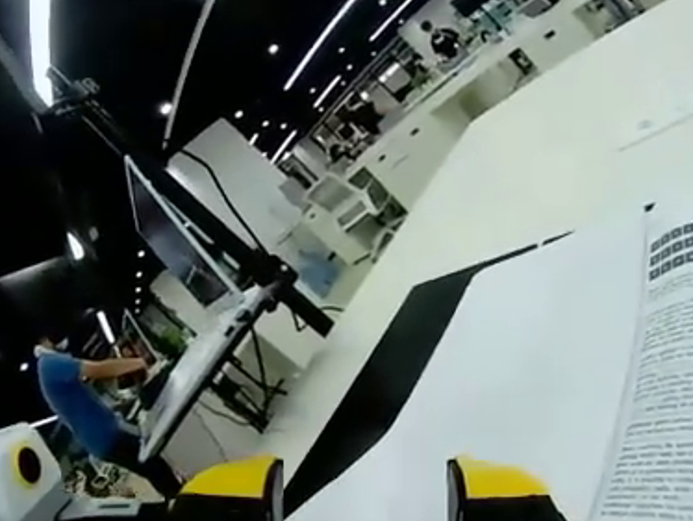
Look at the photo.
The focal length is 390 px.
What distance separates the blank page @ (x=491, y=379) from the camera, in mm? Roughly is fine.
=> Roughly 236 millimeters.
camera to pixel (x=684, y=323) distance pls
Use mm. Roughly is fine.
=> Roughly 136 millimeters.
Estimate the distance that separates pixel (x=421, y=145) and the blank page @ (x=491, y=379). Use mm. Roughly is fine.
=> Roughly 2471 millimeters.
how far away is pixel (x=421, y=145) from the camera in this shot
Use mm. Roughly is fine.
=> Roughly 2521 millimeters.
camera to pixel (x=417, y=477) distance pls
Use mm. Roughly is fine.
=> Roughly 216 millimeters.
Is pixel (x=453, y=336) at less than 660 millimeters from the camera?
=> Yes.
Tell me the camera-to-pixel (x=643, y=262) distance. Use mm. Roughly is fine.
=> Roughly 189 millimeters.
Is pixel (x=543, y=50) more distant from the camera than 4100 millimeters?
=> No.
